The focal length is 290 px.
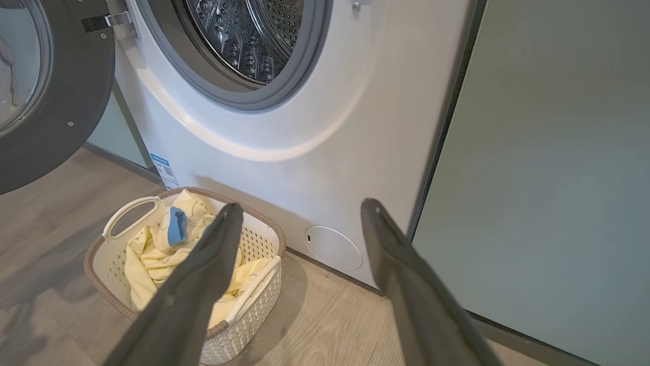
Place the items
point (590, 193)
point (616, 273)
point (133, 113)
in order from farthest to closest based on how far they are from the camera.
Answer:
point (133, 113) → point (616, 273) → point (590, 193)

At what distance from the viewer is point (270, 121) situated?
428 millimetres

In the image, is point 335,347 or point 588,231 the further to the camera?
point 335,347

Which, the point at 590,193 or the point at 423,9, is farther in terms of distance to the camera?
the point at 590,193

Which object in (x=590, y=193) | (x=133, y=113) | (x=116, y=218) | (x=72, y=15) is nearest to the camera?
(x=590, y=193)

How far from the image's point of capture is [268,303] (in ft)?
1.48

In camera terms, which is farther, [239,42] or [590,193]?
[239,42]

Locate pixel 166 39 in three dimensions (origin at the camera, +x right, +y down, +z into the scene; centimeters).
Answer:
(-25.0, -22.7, 42.6)

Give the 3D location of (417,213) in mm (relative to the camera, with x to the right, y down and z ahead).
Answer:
(117, 39, 382)

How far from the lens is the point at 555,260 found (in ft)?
1.08

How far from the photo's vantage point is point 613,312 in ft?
1.10

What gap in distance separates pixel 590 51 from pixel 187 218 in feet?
1.81

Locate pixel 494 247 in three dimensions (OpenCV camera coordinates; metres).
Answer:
(0.199, 0.076, 0.357)

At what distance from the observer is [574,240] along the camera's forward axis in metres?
0.31

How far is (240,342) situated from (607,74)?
49.5 centimetres

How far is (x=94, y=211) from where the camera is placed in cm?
72.2

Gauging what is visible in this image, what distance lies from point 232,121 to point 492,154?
37.0cm

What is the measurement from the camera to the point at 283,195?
0.49 metres

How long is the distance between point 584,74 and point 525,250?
7.84 inches

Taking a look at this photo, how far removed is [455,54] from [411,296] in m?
0.24

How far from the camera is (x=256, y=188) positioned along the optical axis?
0.52 metres

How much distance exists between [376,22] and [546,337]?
18.14 inches

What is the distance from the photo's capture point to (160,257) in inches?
19.68
